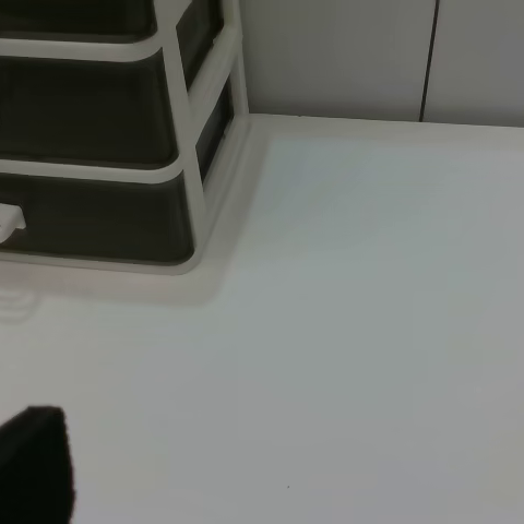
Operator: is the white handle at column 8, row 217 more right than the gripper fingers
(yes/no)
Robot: no
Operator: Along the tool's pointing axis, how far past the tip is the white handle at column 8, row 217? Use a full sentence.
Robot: Only counting the approach direction, the white handle at column 8, row 217 is forward of the fingertip plane by 13.4 inches.
